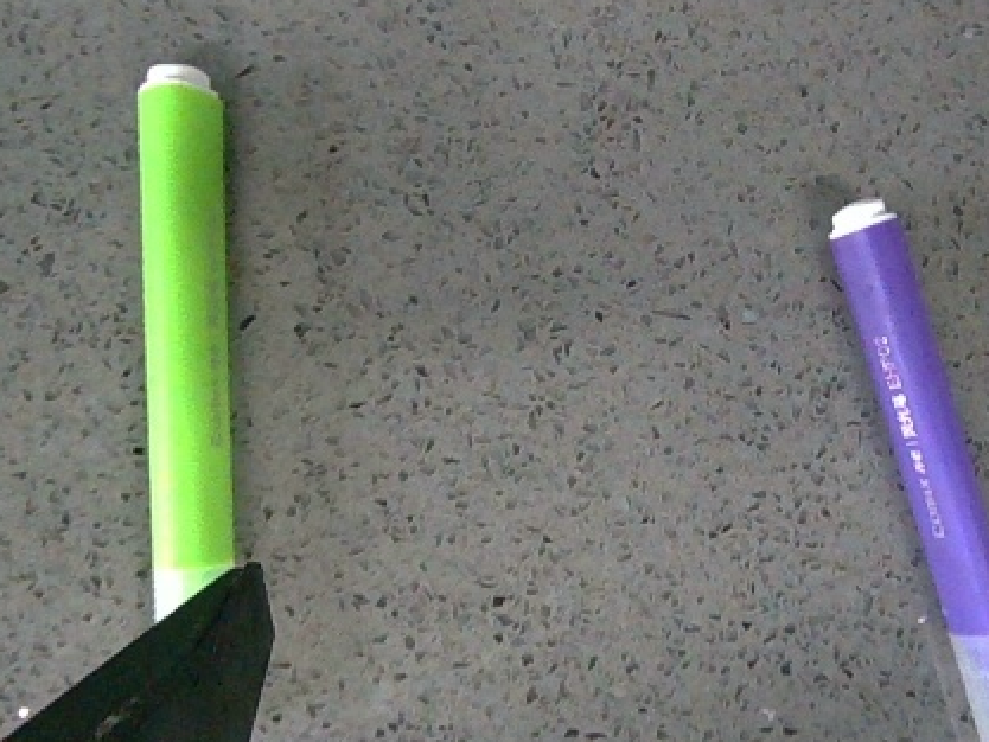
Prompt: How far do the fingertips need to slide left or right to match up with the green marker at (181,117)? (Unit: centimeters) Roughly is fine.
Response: left: 8

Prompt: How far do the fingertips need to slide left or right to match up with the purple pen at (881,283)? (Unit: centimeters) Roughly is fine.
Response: right: 6

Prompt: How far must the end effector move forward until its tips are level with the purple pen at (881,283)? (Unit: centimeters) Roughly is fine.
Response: 11

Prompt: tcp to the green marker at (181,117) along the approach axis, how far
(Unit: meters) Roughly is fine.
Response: 0.11

